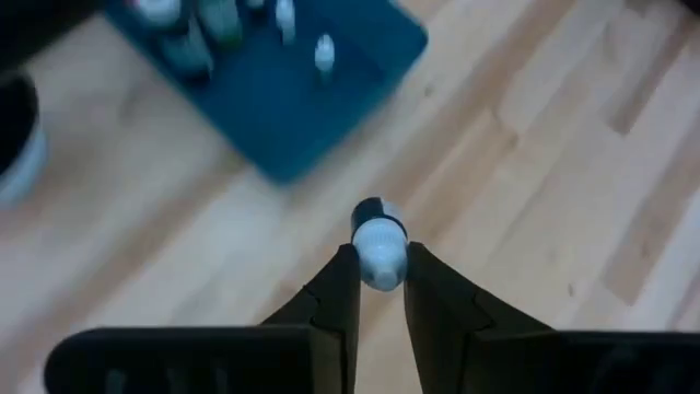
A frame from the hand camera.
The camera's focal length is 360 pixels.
For this image, is the small white-capped food coloring bottle near 378,234 less than 0.2 meters away from the camera? True or false?
=> true
I'd like the distance from the camera to point 118,113.
=> 0.316 meters
What's the range from the camera to point 156,234?
=> 0.295 meters
